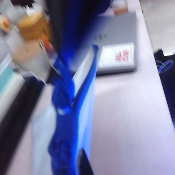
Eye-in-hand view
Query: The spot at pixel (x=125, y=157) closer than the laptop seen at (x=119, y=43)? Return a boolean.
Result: true
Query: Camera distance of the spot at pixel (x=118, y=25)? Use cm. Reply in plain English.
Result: The spot at pixel (x=118, y=25) sits 58.3 cm from the camera.
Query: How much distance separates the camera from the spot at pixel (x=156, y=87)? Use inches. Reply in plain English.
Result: The spot at pixel (x=156, y=87) sits 14.4 in from the camera.
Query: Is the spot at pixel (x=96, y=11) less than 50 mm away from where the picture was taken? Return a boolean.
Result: false
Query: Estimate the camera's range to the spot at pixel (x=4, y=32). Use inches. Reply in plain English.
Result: The camera is separated from the spot at pixel (x=4, y=32) by 20.7 in.
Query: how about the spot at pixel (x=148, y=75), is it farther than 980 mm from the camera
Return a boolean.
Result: false
